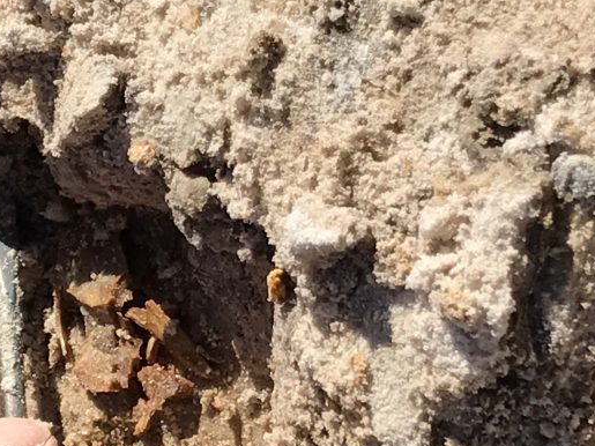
> Depth of the brown fossil fragment seen at column 169, row 337 from the viewer?
10.5 in
> distance camera point column 512, row 252
8.4 in
> Estimate depth: point column 436, row 259.
8.6 in
> Is point column 210, row 224 more distant from the camera than 4 in? Answer yes or no.
yes
